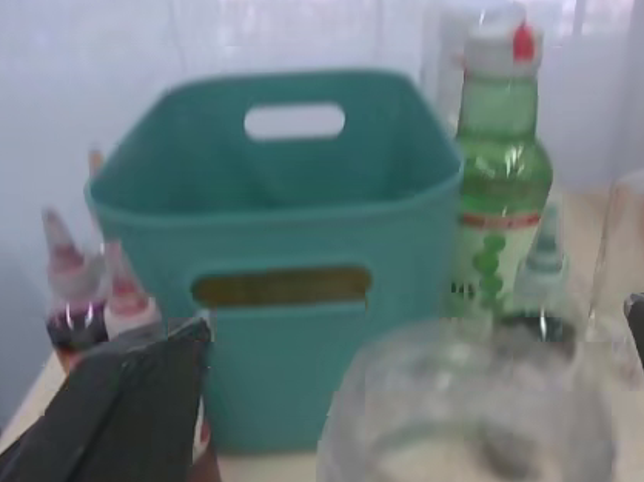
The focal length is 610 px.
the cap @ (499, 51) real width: 3 centimetres.
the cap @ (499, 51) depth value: 31 centimetres.
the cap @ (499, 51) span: 4 centimetres.
